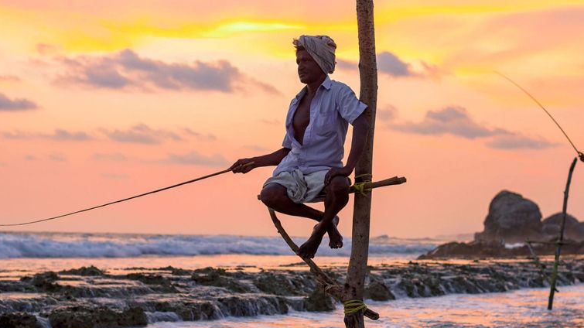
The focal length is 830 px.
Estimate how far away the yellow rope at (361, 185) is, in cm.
718.8
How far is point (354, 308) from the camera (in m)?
7.547
